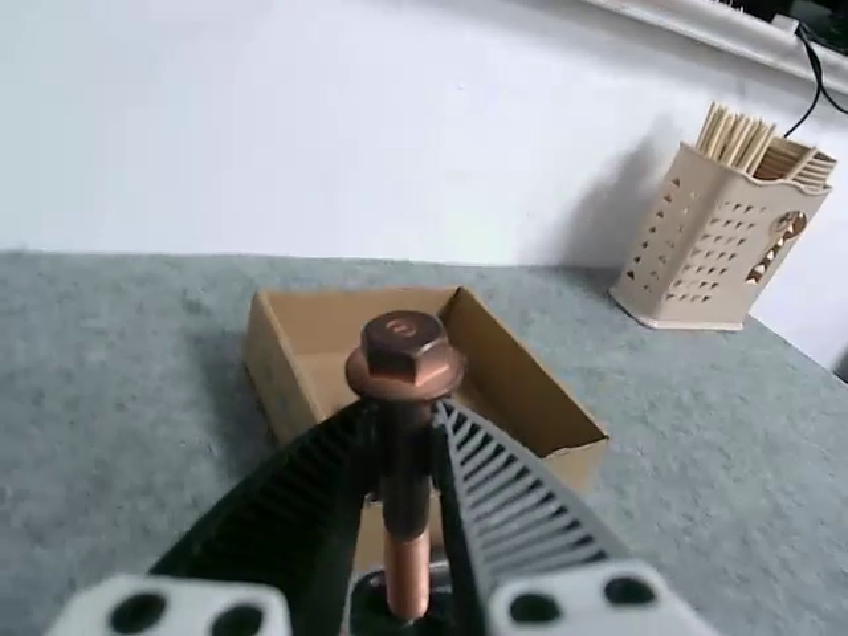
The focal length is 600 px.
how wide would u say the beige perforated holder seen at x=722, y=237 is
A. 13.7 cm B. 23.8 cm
A. 13.7 cm
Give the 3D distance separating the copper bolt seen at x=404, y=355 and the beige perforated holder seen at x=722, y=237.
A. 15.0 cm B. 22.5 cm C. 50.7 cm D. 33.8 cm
C. 50.7 cm
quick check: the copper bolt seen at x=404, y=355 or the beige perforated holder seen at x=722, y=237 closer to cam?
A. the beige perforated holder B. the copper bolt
B. the copper bolt
